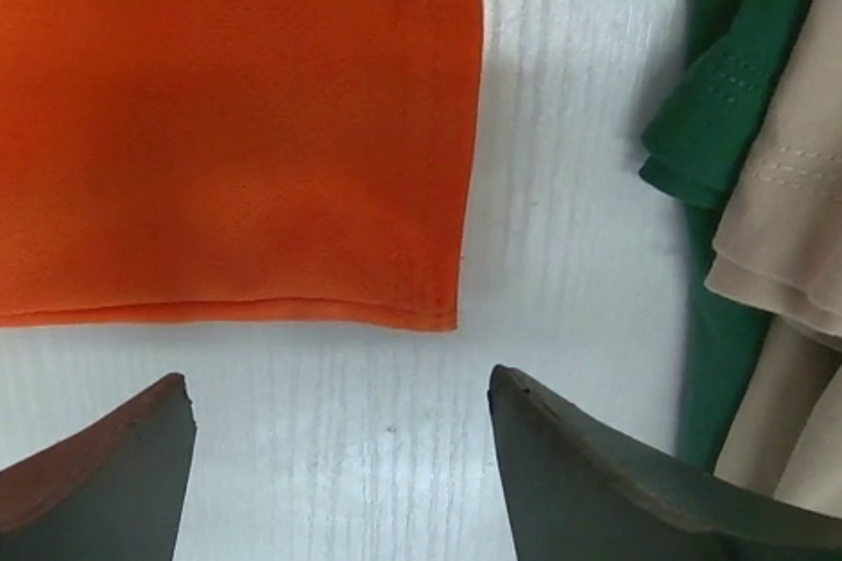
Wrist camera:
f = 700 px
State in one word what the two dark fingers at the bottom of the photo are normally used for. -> Gripping
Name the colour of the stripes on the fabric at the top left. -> It has no stripes; it's plain.
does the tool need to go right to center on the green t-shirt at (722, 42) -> yes
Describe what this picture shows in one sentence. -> Two dark gripper fingers reach over a whitish surface towards a piece of orange fabric, with green and beige stitched fabric lying on the right.
